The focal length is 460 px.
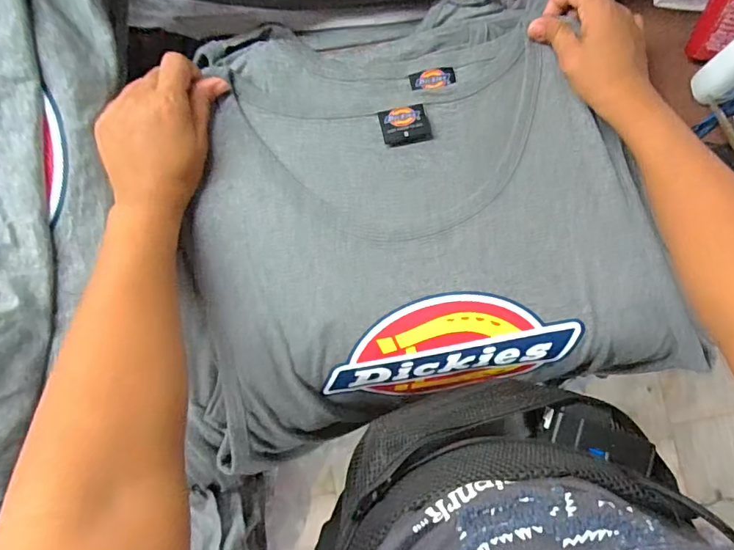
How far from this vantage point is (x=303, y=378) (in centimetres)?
43.0

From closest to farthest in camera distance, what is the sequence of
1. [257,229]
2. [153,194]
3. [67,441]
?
[67,441]
[153,194]
[257,229]

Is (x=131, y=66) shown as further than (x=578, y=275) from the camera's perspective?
Yes

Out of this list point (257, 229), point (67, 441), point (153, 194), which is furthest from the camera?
point (257, 229)

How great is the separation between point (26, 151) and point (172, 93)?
11.9cm

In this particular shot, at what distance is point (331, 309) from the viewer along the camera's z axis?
1.340ft

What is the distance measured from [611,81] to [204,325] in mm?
385

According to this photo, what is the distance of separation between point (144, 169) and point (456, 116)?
0.250 metres

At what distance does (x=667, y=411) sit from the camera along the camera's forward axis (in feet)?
3.770

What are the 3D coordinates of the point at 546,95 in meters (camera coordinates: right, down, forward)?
(0.159, -0.158, 0.387)

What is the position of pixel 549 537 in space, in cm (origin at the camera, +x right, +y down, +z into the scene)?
(9.8, 14.1, 24.0)

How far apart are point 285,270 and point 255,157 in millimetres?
99

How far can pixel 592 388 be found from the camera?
1217 millimetres

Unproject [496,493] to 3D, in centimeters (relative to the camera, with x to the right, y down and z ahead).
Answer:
(7.7, 12.7, 26.4)

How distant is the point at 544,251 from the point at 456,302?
0.296 ft

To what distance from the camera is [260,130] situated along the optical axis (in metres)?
0.408

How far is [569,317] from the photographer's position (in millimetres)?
391

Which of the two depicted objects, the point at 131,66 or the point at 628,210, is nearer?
the point at 628,210

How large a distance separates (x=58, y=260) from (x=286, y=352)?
19.3 centimetres

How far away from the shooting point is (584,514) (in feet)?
0.804

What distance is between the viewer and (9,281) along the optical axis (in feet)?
1.302

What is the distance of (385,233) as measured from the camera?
405 mm

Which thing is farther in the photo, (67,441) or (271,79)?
(271,79)
